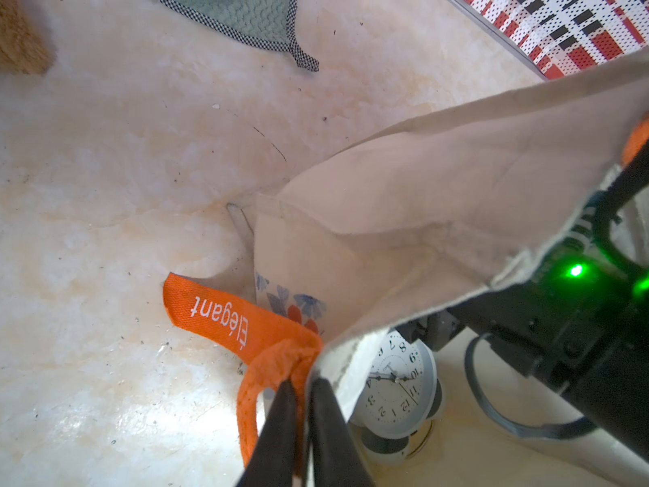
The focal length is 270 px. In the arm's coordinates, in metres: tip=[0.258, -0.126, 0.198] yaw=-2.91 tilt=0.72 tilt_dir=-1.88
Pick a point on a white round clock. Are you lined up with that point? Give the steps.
White round clock: at (397, 388)
Going straight down, the gripper lands at: (302, 395)
Gap right in the image ≈ 0.178 m
Gap up in the image ≈ -0.071 m, after correcting for the viewing angle (in raw pixels, the point is above the landing spot)
Image right, in the arm's axes = (cos(yaw), sin(yaw)) = (cos(-2.91), sin(-2.91)) = (-0.973, -0.230)
Image up, in the arm's axes = (-sin(yaw), cos(yaw)) = (0.230, -0.973)
Move = gap right × image right + gap up × image up = 0.178 × (-0.973, -0.230) + (-0.071) × (0.230, -0.973) = (-0.190, 0.028) m
Target = tip + move = (0.258, -0.126) + (-0.190, 0.028) = (0.068, -0.098) m
Distance to move = √((-0.190)² + 0.028²) = 0.192 m
Lined up (within 0.02 m)? 0.192 ≥ 0.02, so no
